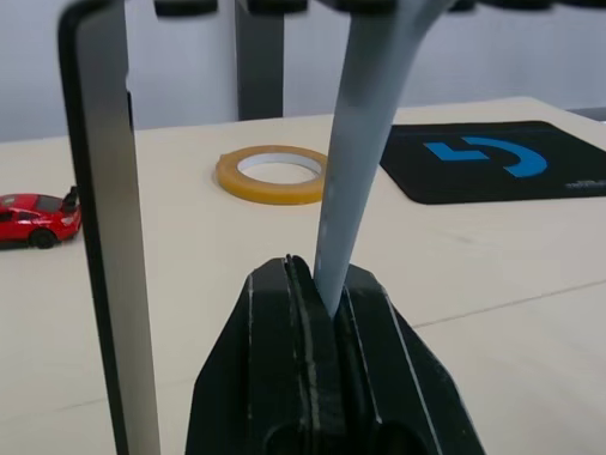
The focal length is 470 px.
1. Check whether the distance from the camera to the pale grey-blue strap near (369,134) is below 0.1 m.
yes
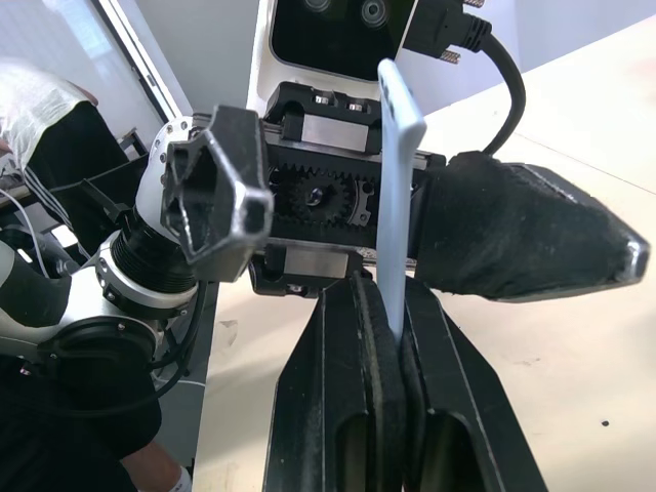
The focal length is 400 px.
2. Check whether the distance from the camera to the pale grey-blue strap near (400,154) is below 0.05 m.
no
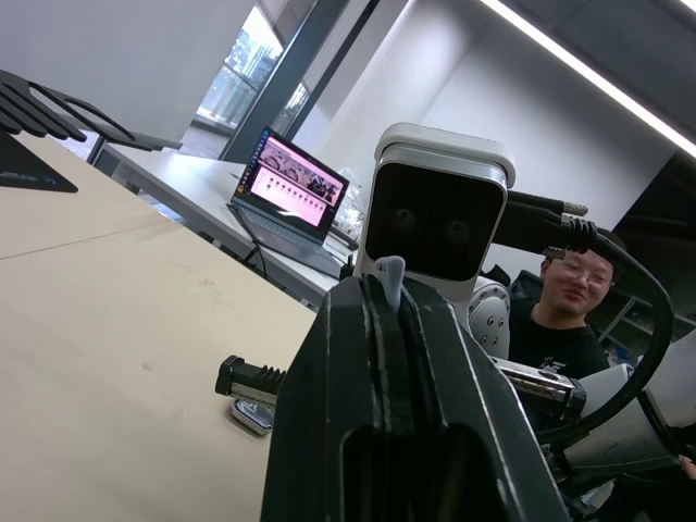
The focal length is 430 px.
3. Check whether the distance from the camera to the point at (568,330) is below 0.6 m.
no
